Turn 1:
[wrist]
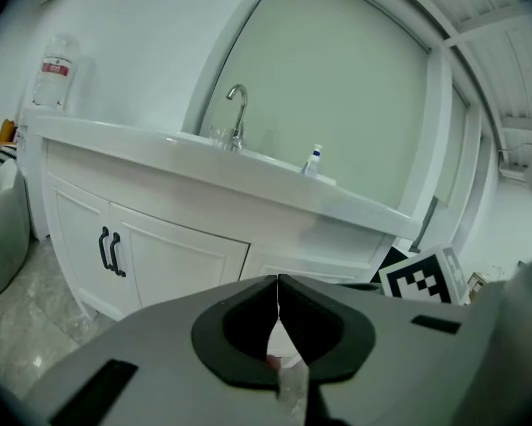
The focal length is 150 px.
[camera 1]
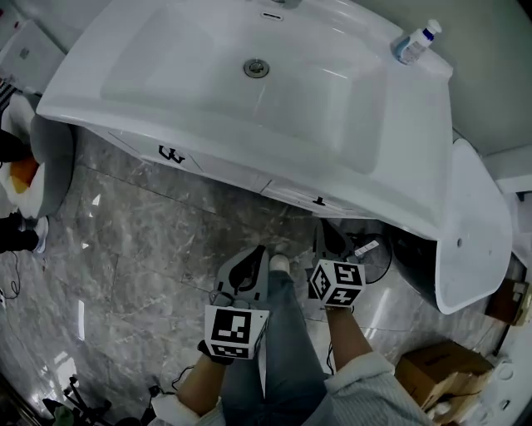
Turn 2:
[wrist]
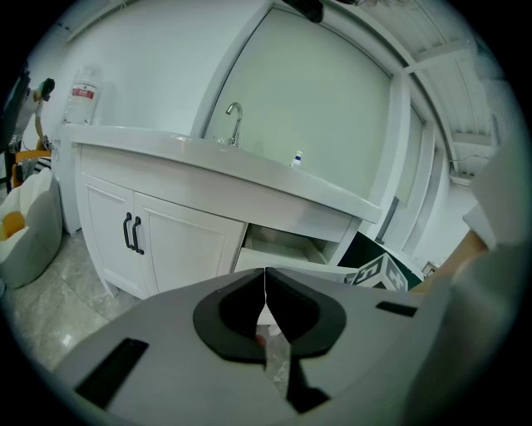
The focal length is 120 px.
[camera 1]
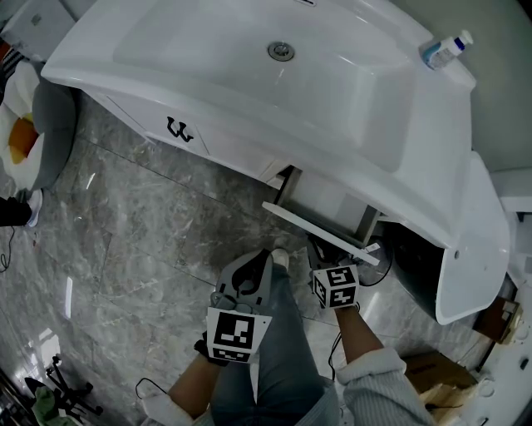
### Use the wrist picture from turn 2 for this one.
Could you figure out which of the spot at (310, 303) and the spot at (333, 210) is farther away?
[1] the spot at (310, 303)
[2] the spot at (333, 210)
[2]

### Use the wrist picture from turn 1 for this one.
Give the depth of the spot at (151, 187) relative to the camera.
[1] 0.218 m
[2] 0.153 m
[1]

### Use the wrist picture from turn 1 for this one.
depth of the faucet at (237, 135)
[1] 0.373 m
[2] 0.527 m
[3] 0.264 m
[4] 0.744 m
[2]

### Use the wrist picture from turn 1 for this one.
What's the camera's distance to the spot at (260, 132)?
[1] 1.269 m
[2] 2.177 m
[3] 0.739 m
[3]

